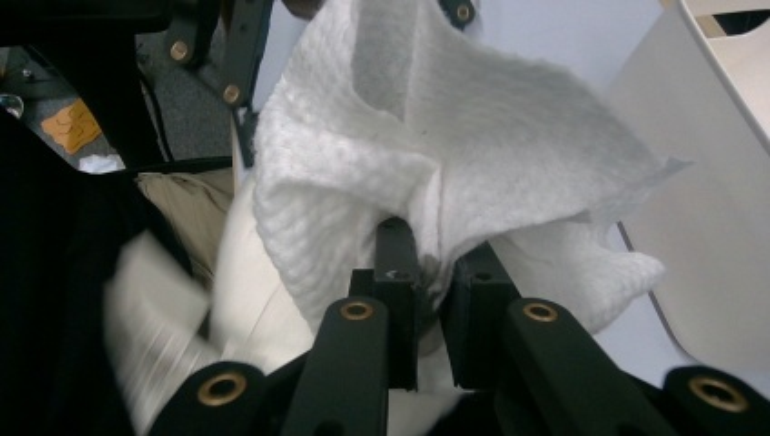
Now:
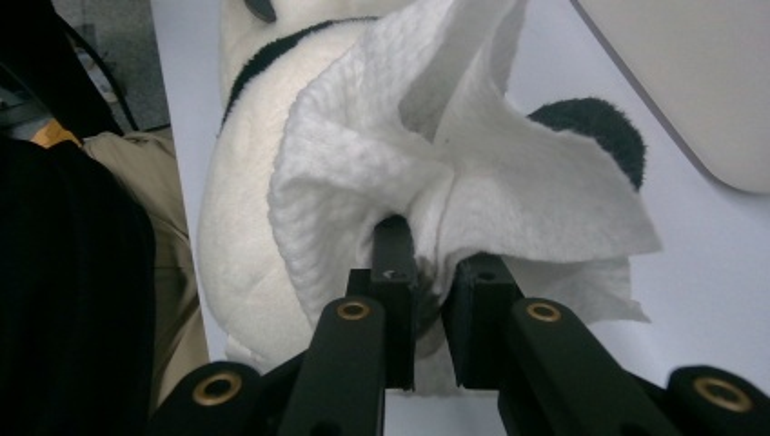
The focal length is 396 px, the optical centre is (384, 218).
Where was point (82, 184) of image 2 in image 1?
[141, 228]
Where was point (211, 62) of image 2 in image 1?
hidden
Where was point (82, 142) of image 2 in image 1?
[138, 178]
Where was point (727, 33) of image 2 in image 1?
[700, 246]
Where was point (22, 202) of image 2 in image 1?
[95, 246]
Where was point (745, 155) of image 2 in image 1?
[701, 336]
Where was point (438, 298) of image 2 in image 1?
moved
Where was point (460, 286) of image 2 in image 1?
on the gripper
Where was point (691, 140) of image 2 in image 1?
[663, 306]
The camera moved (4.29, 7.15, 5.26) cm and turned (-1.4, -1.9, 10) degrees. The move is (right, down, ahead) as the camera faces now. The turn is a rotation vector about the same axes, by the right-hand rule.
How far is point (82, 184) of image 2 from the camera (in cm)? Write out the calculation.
In image 1: (141, 228)
Lens distortion: small
With the camera's turn undone = (141, 228) rotated by (1.4, 1.9, -10) degrees = (163, 258)
Parallax in x = 163 − 82 = 81 px
Pixels from centre = 163 − 384 = -221 px
Depth = (focal length × move right − pixels from centre × move ahead) ÷ parallax = (396 × 4.29 − (-221) × 5.26) ÷ 81 = (1698.84 − (-1162.46)) ÷ 81 = 2861.3 ÷ 81 = 35.3 cm
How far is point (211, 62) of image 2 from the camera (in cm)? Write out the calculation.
In image 1: hidden, so can't triangulate
Estimated depth ≈ 31.8 cm
